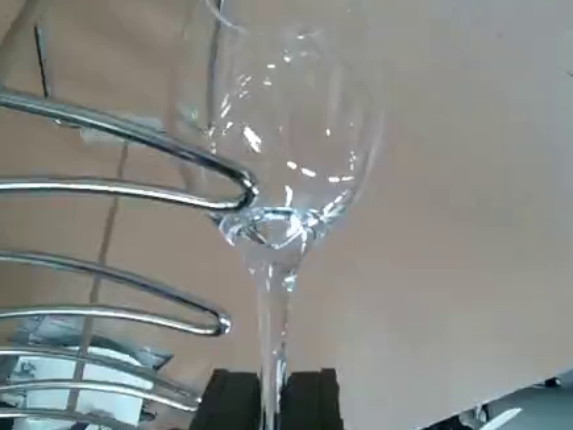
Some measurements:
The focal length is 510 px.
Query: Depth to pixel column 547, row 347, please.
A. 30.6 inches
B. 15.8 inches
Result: A. 30.6 inches
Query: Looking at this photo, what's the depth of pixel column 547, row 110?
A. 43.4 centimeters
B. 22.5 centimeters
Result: A. 43.4 centimeters
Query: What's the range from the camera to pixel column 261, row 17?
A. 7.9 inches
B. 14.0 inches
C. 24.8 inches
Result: B. 14.0 inches
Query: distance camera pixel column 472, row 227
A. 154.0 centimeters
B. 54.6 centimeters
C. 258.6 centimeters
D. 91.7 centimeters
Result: B. 54.6 centimeters
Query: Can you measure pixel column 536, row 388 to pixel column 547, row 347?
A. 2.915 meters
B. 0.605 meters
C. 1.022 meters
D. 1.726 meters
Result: C. 1.022 meters
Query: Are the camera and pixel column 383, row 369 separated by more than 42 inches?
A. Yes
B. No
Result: B. No
